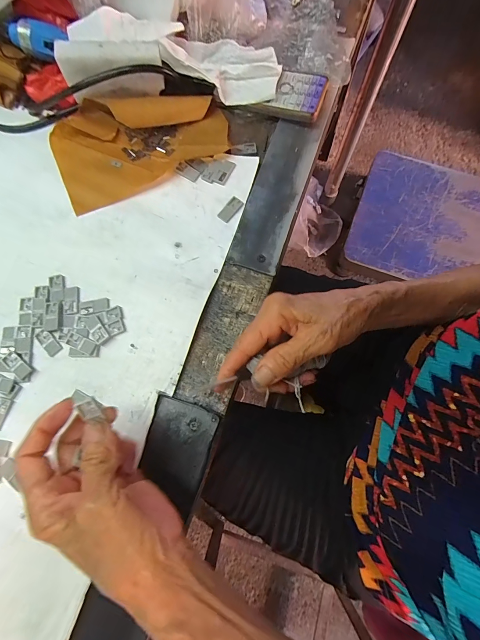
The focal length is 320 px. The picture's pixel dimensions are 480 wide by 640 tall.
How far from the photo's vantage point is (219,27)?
38.3 centimetres

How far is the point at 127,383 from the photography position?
0.960ft

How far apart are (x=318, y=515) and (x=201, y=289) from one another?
0.247 meters

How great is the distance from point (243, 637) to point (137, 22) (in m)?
0.559

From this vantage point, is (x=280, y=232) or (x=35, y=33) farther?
(x=35, y=33)

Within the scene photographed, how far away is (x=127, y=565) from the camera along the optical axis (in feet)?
0.552

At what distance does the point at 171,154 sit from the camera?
1.206ft

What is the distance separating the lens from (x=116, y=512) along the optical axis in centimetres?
17.4

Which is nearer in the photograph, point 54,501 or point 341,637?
point 54,501

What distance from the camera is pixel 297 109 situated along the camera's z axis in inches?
13.99

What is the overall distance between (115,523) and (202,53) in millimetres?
478

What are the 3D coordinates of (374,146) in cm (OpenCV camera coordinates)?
(50.6, -65.1, 120.8)

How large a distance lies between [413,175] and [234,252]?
0.948m

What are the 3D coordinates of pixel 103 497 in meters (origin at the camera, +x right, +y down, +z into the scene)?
(-0.075, 0.098, 0.177)

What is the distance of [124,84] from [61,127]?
0.284ft

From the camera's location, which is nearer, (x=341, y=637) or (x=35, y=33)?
(x=35, y=33)

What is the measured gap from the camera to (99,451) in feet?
0.656

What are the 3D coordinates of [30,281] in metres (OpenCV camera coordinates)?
(-0.212, -0.039, 0.324)

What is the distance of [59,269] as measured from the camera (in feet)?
1.081

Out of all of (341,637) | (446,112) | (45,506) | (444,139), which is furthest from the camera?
(446,112)

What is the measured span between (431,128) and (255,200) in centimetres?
129.7

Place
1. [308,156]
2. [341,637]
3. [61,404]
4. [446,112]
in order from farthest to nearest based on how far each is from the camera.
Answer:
[446,112] → [341,637] → [308,156] → [61,404]

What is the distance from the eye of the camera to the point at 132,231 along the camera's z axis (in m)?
0.340
